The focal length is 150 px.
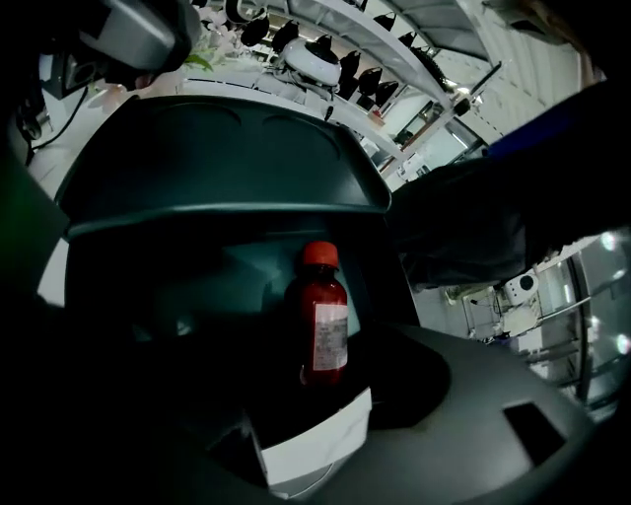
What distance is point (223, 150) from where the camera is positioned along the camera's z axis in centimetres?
9.3

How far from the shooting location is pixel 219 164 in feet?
0.29

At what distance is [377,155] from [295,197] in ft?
7.10

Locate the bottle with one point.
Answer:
(320,321)

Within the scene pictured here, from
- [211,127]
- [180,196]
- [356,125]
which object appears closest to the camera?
[180,196]

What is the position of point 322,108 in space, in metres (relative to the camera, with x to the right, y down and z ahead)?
(0.025, -0.639, 0.549)

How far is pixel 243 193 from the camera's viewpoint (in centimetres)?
8.8

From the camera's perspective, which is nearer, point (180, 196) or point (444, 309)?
point (180, 196)

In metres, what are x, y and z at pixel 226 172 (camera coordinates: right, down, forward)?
(-0.063, -0.052, 0.088)

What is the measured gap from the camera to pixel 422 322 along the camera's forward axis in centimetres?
139.8

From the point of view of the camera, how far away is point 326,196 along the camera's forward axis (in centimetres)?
12.3

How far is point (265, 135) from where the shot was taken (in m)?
0.12

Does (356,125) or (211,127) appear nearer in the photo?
(211,127)

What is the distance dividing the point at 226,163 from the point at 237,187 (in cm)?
2.6

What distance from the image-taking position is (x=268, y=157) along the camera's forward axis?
0.364ft

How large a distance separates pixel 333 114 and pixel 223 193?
2.638 feet

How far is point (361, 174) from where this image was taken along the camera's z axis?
0.534ft

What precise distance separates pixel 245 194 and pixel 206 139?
69 millimetres
